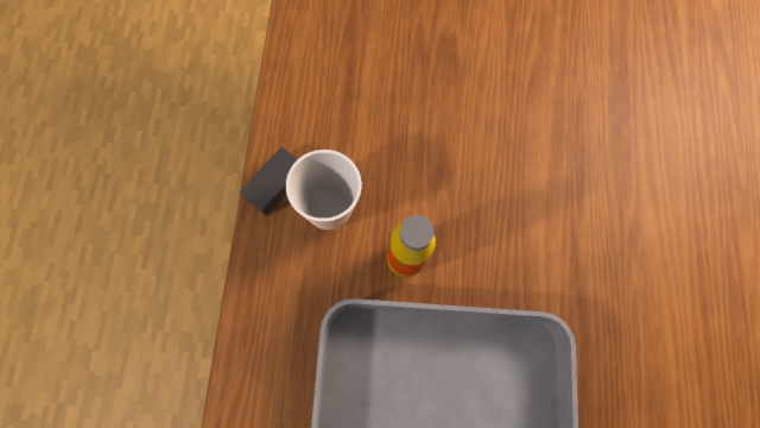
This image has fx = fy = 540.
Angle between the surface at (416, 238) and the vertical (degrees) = 90
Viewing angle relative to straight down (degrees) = 16
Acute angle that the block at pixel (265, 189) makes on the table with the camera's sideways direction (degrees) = 51
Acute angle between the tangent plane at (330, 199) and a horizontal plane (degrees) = 0
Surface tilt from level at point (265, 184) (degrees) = 0
